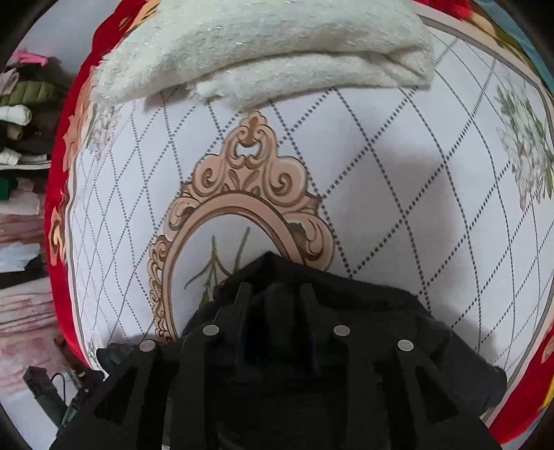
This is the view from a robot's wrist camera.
what is distance of the point at column 441, row 311 to the camera
(in centimeters)
10.9 centimetres.
which of the point at column 253, row 167 and the point at column 372, row 161 does the camera see from farther away
The point at column 253, row 167.
distance camera the point at column 361, row 270
(in centimeters)
12.6 centimetres.
Tell me how far into the scene the point at column 360, row 287 sits, measured from the camera. (in centimeters)
12.0 centimetres.
How far from the camera would you say the point at column 355, row 268 is? (in centimeters)
12.7 centimetres.
Tell me the distance between the camera and the point at column 380, row 200. (in centimeters)
12.0 centimetres.
Please estimate how far the point at column 360, row 287 lies from the point at column 253, row 167. (in centimeters)
10.6 centimetres.
